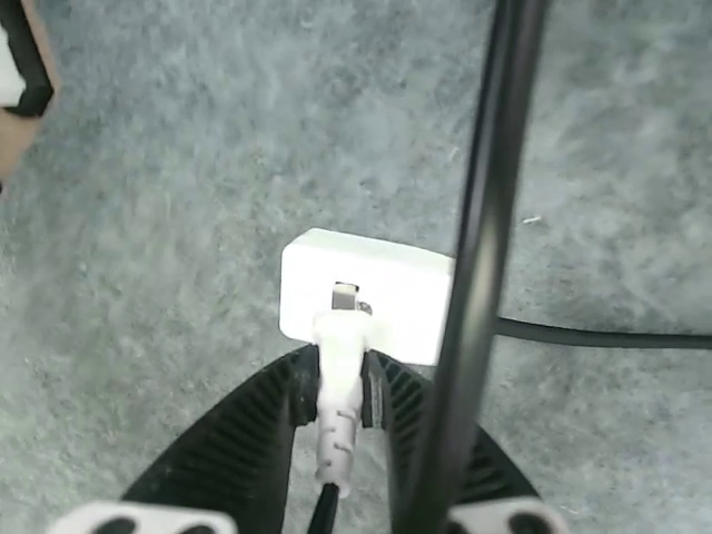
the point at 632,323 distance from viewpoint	0.14 m.
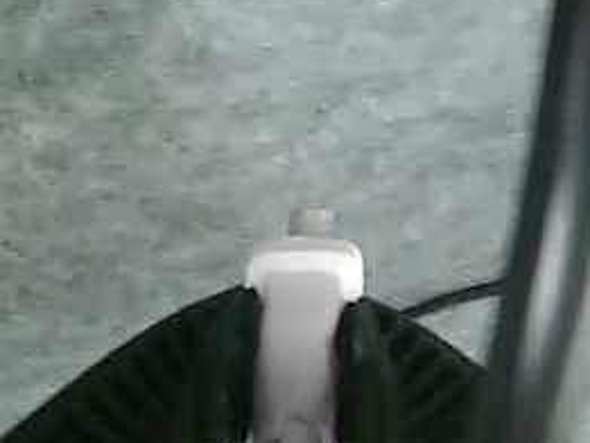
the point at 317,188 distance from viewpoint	0.30 m.
